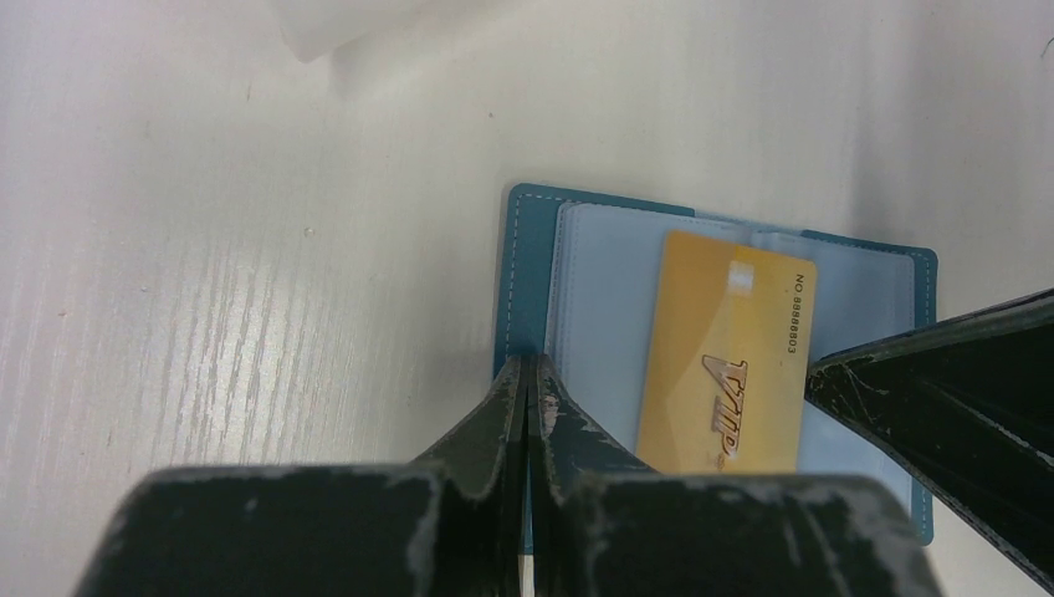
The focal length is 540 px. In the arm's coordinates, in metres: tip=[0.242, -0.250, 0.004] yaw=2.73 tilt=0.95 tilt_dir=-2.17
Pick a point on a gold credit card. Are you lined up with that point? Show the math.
Gold credit card: at (737, 291)
Going straight down, the gripper lands at: (524, 366)
Gap right in the picture ≈ 0.064 m
Gap up in the picture ≈ 0.021 m
Picture right, in the arm's axes = (cos(yaw), sin(yaw)) = (cos(2.73), sin(2.73)) = (-0.916, 0.400)
Picture up, in the arm's axes = (-sin(yaw), cos(yaw)) = (-0.400, -0.916)
Move = gap right * picture right + gap up * picture up = 0.064 * (-0.916, 0.400) + 0.021 * (-0.400, -0.916) = (-0.067, 0.006) m
Goal = tip + move = (0.242, -0.250) + (-0.067, 0.006) = (0.175, -0.244) m
Distance to move = sqrt((-0.067)^2 + 0.006^2) = 0.067 m
Lined up (within 0.02 m)? 0.067 >= 0.02, so no
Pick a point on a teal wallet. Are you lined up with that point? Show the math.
Teal wallet: at (583, 236)
Going straight down, the gripper lands at: (524, 366)
Gap right in the picture ≈ 0.014 m
Gap up in the picture ≈ 0.037 m
Picture right, in the arm's axes = (cos(yaw), sin(yaw)) = (cos(2.73), sin(2.73)) = (-0.916, 0.400)
Picture up, in the arm's axes = (-sin(yaw), cos(yaw)) = (-0.400, -0.916)
Move = gap right * picture right + gap up * picture up = 0.014 * (-0.916, 0.400) + 0.037 * (-0.400, -0.916) = (-0.028, -0.028) m
Goal = tip + move = (0.242, -0.250) + (-0.028, -0.028) = (0.214, -0.278) m
Distance to move = sqrt((-0.028)^2 + (-0.028)^2) = 0.040 m
Lined up (within 0.02 m)? 0.040 >= 0.02, so no
